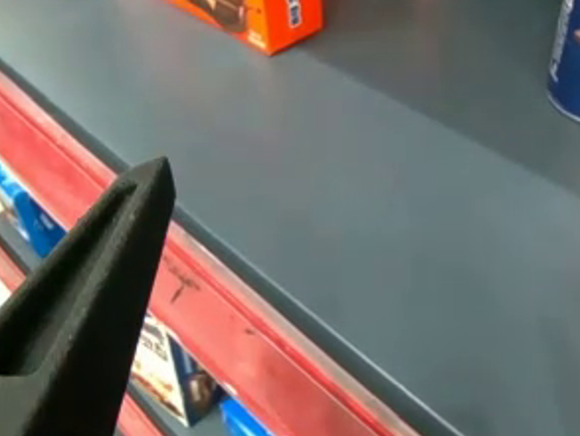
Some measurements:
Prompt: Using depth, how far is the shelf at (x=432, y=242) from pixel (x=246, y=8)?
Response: 18.8 cm

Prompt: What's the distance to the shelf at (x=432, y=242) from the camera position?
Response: 28.5 cm

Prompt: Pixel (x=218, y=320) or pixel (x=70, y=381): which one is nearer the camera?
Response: Pixel (x=70, y=381)

